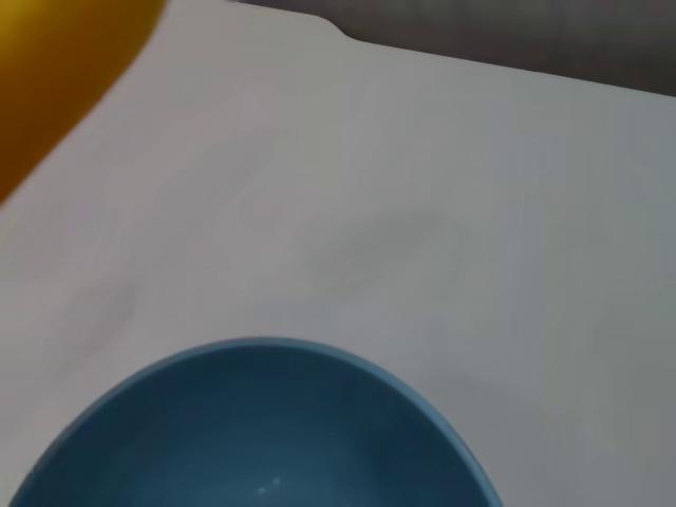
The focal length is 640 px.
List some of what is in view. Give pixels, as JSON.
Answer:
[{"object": "banana", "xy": [59, 74]}, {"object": "bowl", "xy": [254, 432]}]

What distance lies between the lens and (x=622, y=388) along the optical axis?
286 millimetres

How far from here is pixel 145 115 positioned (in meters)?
0.482

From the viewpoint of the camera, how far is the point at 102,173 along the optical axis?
442 millimetres

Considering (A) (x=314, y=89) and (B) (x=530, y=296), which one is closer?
(B) (x=530, y=296)

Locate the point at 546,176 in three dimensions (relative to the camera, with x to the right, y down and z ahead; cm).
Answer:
(11.9, -4.6, 38.1)

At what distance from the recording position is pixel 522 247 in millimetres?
348

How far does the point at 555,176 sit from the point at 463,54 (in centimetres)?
18.3

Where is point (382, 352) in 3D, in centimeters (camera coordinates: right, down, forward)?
(1.9, 4.8, 31.5)

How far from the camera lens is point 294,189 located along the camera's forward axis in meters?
0.404

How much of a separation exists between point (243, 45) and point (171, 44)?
0.066m

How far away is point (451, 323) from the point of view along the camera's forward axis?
320 millimetres

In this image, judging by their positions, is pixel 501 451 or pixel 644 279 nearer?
pixel 501 451

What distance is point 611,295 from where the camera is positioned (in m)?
0.320

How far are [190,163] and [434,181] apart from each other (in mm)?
167

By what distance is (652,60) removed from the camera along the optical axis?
449 millimetres

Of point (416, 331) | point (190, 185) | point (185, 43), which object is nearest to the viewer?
point (416, 331)
